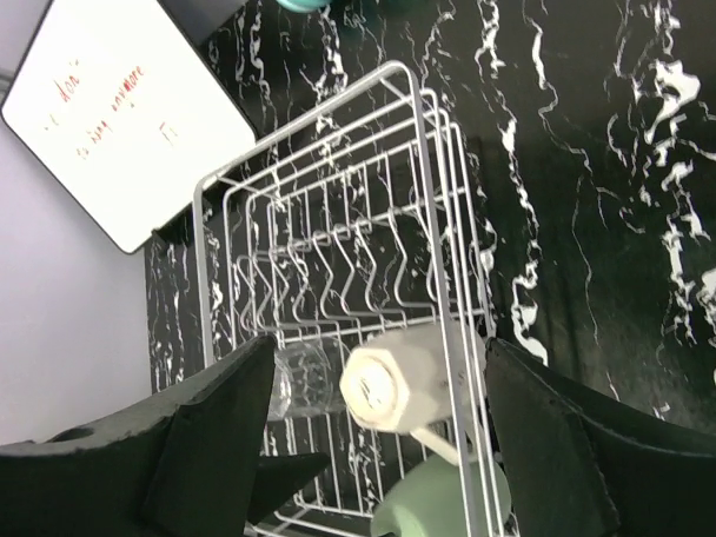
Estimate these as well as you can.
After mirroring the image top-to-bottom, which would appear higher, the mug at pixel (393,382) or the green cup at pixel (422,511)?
the green cup
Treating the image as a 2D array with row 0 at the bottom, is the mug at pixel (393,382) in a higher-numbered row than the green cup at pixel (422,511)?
yes
